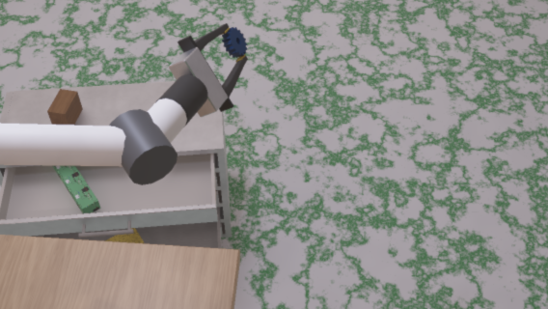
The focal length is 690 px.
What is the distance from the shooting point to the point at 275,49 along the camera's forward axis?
2.670 metres

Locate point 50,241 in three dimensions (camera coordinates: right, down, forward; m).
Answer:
(-0.338, 0.132, 1.061)

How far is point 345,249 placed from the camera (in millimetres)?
2110

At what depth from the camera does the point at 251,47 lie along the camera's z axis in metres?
2.677

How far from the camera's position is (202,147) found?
180.9 centimetres

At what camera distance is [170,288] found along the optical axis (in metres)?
1.011

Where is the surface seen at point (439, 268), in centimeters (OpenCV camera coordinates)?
(49.2, 34.0, 206.7)

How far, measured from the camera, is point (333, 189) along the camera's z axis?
2250 millimetres

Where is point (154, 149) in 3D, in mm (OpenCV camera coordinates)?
(-126, -6, 737)

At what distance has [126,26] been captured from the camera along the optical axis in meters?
2.756

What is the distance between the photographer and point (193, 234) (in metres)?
2.025

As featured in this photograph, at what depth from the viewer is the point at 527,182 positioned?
226.5cm
